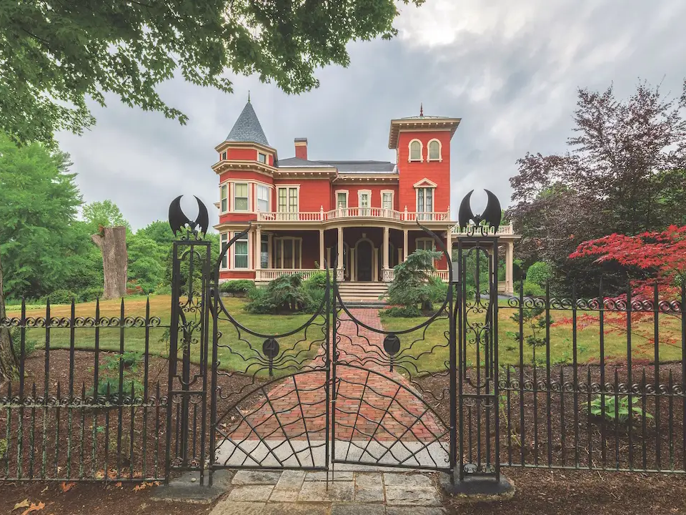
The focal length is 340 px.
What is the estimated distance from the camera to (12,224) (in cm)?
1815

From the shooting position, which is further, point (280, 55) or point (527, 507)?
point (280, 55)

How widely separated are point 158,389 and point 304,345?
5655 millimetres

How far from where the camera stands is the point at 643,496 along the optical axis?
274 cm

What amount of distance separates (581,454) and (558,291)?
11404mm

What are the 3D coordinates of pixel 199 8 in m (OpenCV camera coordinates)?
(-2.06, -3.54, 4.85)

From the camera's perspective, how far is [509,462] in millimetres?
2943

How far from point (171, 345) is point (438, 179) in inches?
773

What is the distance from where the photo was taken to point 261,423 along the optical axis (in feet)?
13.2

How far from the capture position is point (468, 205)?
9.92 feet

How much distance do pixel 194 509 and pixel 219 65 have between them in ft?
20.7

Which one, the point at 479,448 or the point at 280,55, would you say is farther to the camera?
the point at 280,55

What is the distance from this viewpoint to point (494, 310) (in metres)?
2.82

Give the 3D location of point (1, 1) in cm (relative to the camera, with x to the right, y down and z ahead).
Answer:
(-375, -281, 367)

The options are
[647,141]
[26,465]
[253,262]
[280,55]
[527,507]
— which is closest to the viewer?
[527,507]

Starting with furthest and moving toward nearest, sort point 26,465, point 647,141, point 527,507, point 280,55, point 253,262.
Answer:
point 253,262 → point 647,141 → point 280,55 → point 26,465 → point 527,507

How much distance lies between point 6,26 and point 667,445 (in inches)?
333

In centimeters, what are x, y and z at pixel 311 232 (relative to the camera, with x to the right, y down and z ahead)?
(-197, -153, 2081)

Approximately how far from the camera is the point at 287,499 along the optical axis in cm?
266

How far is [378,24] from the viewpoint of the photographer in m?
5.83

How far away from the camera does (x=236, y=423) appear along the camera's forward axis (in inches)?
163

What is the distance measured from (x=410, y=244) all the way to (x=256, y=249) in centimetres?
919

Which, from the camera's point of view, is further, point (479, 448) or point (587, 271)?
point (587, 271)
